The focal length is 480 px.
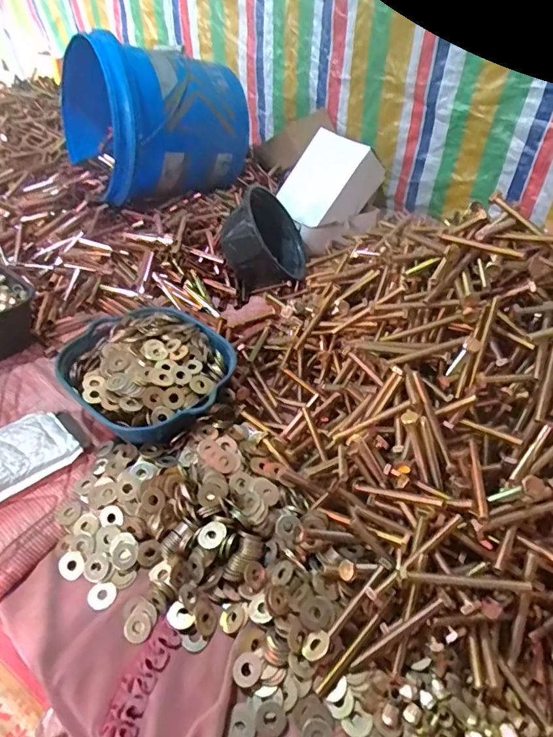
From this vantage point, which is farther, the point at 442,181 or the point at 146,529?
the point at 442,181

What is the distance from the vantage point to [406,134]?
984 millimetres

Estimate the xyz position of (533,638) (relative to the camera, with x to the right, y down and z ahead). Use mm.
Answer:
(219, 230, 406)

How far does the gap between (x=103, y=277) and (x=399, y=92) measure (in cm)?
67.6

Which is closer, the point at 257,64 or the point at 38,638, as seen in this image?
the point at 38,638

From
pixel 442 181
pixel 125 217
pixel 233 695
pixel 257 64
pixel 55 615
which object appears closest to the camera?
pixel 233 695

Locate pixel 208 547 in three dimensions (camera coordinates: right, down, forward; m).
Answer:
(-0.065, 0.172, 0.458)

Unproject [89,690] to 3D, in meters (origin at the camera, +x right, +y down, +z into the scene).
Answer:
(-0.156, 0.269, 0.398)

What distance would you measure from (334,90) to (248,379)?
736 millimetres

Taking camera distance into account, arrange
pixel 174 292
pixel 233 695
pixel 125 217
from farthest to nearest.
pixel 125 217 → pixel 174 292 → pixel 233 695

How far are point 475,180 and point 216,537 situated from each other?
0.85 m

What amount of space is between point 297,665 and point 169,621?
0.387 ft

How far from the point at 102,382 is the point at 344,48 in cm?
83.8

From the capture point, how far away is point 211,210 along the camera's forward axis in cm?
88.8

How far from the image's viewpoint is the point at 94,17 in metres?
1.36

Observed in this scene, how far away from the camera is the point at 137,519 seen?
1.559 feet

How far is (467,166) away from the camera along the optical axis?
0.94 meters

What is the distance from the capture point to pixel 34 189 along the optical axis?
0.94m

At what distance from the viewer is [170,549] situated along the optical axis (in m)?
0.46

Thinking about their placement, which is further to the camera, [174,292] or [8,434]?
[174,292]

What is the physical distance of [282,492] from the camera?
1.669 ft

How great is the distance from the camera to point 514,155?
0.87 meters

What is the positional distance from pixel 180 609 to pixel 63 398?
31.2 cm
